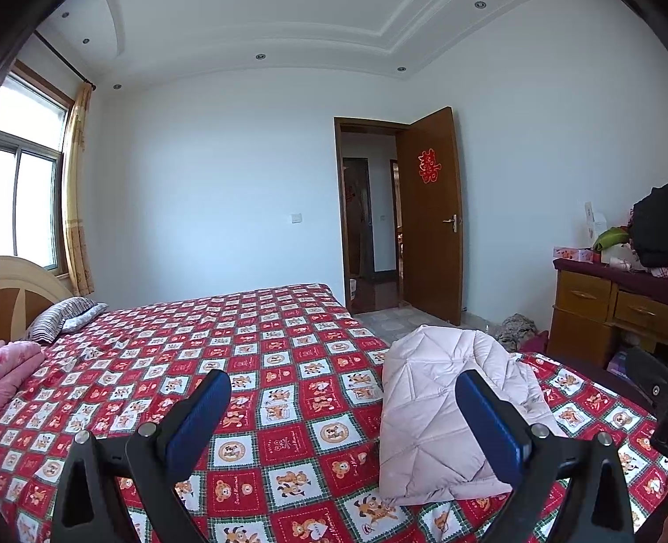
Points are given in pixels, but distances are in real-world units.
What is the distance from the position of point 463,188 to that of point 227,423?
239.1 centimetres

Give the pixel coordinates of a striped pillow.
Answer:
(62, 316)

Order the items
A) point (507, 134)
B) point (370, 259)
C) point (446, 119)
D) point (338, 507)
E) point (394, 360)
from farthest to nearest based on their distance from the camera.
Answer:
point (370, 259)
point (446, 119)
point (507, 134)
point (394, 360)
point (338, 507)

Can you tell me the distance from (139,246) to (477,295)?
3.076 meters

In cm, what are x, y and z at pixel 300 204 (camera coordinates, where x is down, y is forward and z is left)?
(-62.5, 247.2, 31.7)

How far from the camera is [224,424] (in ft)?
1.460

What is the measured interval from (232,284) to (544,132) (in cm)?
275.4

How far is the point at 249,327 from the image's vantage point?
992mm

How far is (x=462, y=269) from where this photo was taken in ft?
7.151

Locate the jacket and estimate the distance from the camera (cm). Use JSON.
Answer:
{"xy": [444, 404], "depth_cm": 30.2}

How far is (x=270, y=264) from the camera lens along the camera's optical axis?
2445 millimetres

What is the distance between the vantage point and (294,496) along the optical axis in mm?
281

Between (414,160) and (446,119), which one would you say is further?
(414,160)

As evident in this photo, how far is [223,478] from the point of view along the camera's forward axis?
306 mm

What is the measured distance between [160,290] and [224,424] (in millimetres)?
2195

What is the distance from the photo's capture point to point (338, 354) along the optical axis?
0.727 metres

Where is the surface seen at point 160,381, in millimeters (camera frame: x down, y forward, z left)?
(289, 590, 481)

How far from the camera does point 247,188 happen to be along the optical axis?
2308 millimetres

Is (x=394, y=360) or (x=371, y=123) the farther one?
(x=371, y=123)

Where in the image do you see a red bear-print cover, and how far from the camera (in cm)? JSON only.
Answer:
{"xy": [260, 342], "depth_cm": 83.3}
